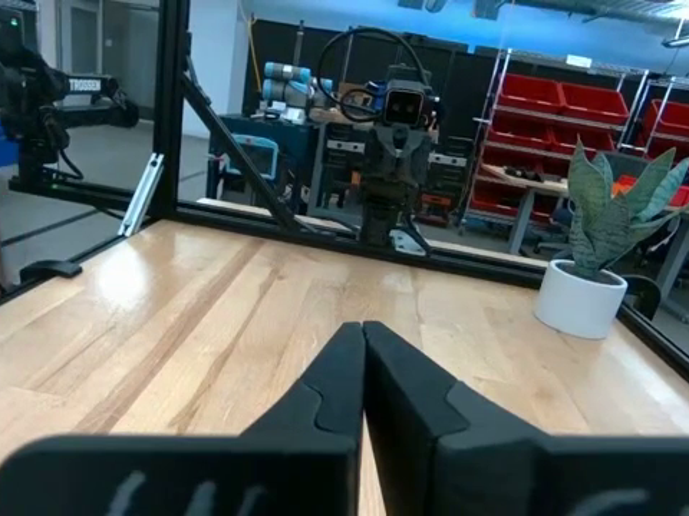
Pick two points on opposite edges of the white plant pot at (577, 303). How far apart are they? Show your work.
Real span ≈ 7.1 cm
Edges: (568, 333), (586, 280)
Apparent span = √((586 - 568)² + (333 - 280)²) = 56 px
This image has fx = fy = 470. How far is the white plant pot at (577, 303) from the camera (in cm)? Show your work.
Distance from the camera = focal length · real span / apparent span = 470 · 7.1 / 56 = 59.6 cm
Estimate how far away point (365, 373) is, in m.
0.080
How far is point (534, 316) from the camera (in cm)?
61.8
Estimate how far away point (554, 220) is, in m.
3.489
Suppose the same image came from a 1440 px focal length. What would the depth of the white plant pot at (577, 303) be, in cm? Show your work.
Distance from the camera = focal length · real span / apparent span = 1440 · 7.1 / 56 = 182.6 cm
